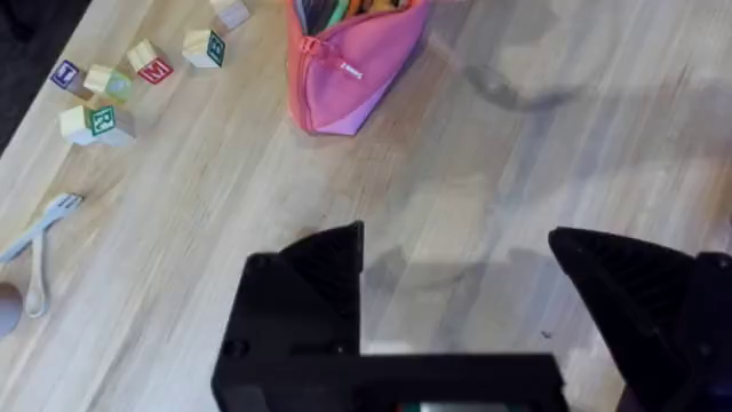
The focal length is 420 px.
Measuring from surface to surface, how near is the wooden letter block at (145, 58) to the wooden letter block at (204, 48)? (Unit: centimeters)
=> ~3 cm
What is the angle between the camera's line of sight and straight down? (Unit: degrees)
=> ~17°
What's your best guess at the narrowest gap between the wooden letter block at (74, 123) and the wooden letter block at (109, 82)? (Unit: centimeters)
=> ~2 cm
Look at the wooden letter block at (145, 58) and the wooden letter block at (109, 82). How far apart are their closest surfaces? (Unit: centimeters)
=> ~2 cm
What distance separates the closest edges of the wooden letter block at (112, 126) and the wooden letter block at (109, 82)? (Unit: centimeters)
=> ~2 cm
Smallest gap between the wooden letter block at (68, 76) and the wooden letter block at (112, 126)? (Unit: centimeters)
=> ~5 cm
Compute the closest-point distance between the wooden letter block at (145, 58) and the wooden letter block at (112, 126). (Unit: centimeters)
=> ~4 cm
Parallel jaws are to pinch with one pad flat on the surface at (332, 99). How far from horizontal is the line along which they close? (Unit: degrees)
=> ~28°
